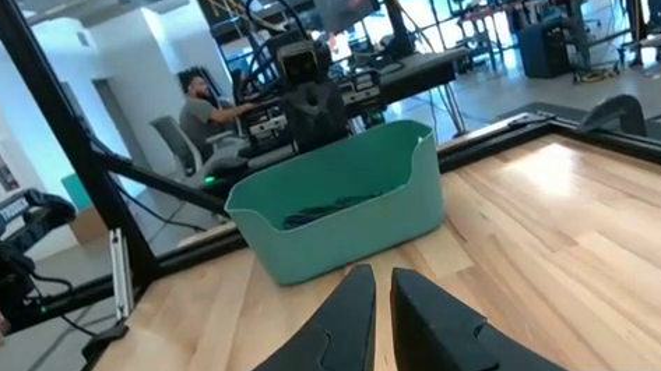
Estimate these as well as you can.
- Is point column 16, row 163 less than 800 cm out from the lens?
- Yes.
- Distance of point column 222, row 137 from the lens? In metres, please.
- ~3.911 m.
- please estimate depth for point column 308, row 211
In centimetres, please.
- ~68.4 cm.
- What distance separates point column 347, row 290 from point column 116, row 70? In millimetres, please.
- ~6349 mm.
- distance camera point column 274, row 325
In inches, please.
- ~19.4 in.
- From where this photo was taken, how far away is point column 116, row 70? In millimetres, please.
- ~5683 mm.
